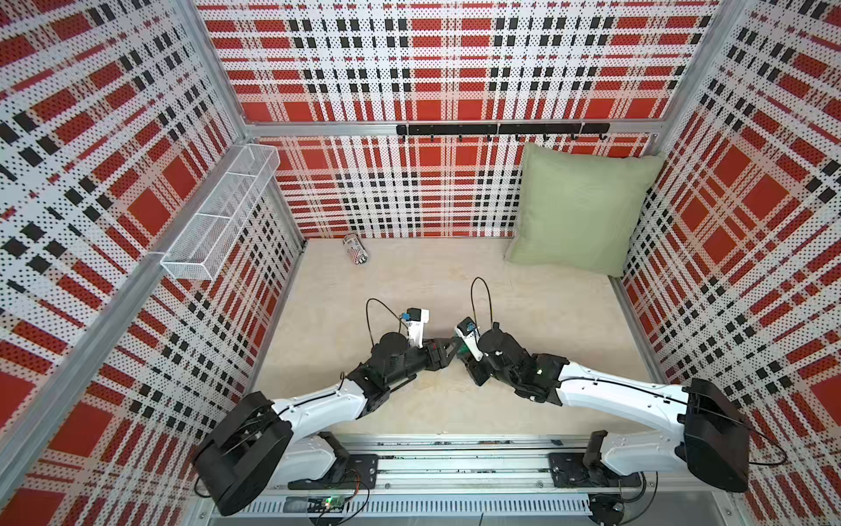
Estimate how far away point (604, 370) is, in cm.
54.3
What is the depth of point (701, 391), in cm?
44.1
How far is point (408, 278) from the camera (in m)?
1.139
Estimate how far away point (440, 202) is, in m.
1.164
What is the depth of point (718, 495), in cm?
72.4
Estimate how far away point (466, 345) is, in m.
0.715
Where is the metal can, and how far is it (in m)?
(353, 244), 1.185 m
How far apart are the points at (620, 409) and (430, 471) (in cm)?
48.2
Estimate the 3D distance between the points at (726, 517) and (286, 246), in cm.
144.9
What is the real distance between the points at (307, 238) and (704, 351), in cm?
132.4
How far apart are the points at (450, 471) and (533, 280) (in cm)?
64.6
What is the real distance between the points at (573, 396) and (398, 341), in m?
0.332
